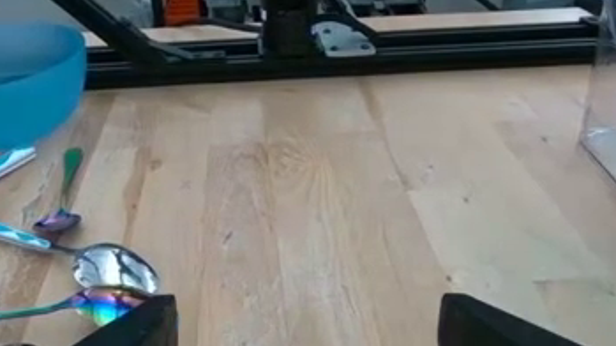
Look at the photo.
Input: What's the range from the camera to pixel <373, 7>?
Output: 214.3 centimetres
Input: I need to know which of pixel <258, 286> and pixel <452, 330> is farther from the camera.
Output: pixel <258, 286>
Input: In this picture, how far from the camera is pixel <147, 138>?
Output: 46.7 centimetres
